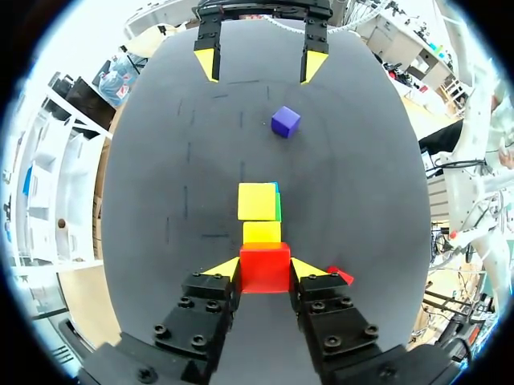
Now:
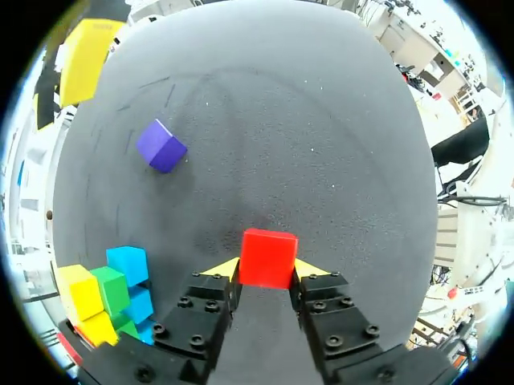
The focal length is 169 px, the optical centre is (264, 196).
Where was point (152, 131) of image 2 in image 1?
[285, 112]
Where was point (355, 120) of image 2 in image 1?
[373, 115]
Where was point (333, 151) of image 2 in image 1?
[367, 130]
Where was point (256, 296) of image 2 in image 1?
[350, 204]
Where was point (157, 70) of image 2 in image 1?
[241, 73]
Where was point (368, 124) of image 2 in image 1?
[379, 117]
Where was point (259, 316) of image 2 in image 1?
[353, 218]
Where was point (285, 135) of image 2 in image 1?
[345, 123]
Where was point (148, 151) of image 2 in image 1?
[288, 122]
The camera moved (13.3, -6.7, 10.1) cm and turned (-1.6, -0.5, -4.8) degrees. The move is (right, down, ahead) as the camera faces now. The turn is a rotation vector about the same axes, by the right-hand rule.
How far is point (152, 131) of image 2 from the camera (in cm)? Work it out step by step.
Same point in image 1: (285, 112)
Lens distortion: too large to triangulate
Estimated depth ~ 11.0 cm
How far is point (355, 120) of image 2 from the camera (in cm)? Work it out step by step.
Same point in image 1: (373, 115)
Lens distortion: too large to triangulate
Estimated depth ~ 14.5 cm
